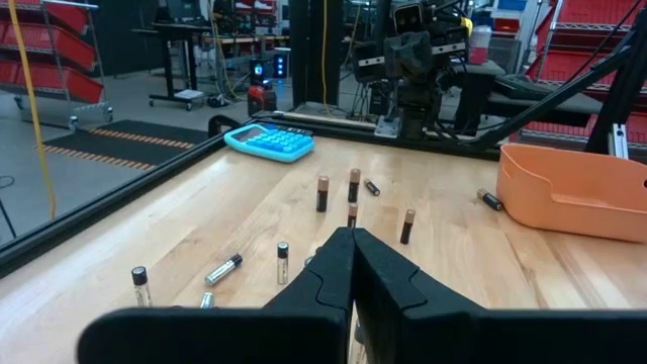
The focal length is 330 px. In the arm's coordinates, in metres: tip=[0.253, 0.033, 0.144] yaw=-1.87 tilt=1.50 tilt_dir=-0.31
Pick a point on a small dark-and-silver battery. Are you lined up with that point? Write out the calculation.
Small dark-and-silver battery: at (281, 247)
Where the gripper would land if lowered straight down: below the picture
Gap right in the picture: about -0.045 m
Gap up in the picture: about 0.157 m
Picture right, in the arm's axes = (cos(yaw), sin(yaw)) = (cos(-1.87), sin(-1.87)) = (-0.295, -0.956)
Picture up, in the arm's axes = (-sin(yaw), cos(yaw)) = (0.956, -0.295)
Move = gap right * picture right + gap up * picture up = -0.045 * (-0.295, -0.956) + 0.157 * (0.956, -0.295) = (0.163, -0.003) m
New position = tip + move = (0.253, 0.033) + (0.163, -0.003) = (0.416, 0.030) m
Distance to move = sqrt(0.163^2 + (-0.003)^2) = 0.163 m
Lined up (within 0.02 m)? 0.163 >= 0.02, so no
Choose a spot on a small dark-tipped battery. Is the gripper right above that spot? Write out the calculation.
Small dark-tipped battery: at (409, 216)
Where the gripper would land if lowered straight down: below the picture
Gap right in the picture: about 0.093 m
Gap up in the picture: about 0.239 m
Picture right, in the arm's axes = (cos(yaw), sin(yaw)) = (cos(-1.87), sin(-1.87)) = (-0.295, -0.956)
Picture up, in the arm's axes = (-sin(yaw), cos(yaw)) = (0.956, -0.295)
Move = gap right * picture right + gap up * picture up = 0.093 * (-0.295, -0.956) + 0.239 * (0.956, -0.295) = (0.201, -0.159) m
New position = tip + move = (0.253, 0.033) + (0.201, -0.159) = (0.454, -0.126) m
Distance to move = sqrt(0.201^2 + (-0.159)^2) = 0.256 m
Lined up (within 0.02 m)? 0.256 >= 0.02, so no
